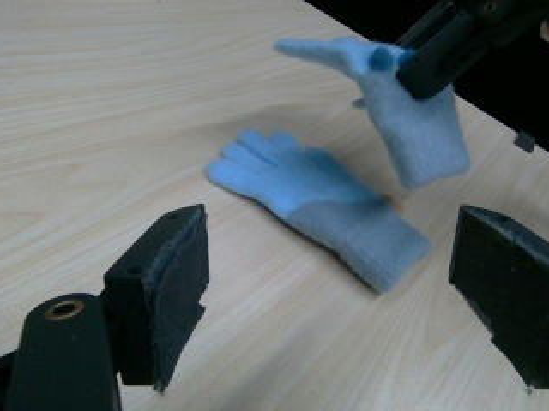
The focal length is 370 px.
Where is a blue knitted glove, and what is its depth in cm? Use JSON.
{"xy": [292, 177], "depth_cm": 22.3}
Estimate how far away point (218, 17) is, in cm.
38.5
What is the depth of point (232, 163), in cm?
22.0
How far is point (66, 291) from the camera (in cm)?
14.3
